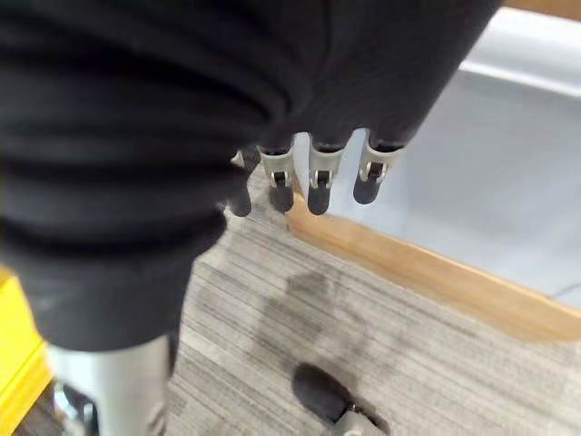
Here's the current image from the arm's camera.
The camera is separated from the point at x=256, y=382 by 58 cm.
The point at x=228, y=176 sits 8 cm from the camera.
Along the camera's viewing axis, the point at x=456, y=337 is 55 cm out.
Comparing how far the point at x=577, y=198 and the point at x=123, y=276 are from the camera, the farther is the point at x=577, y=198.
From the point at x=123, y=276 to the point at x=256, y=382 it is 59 cm.
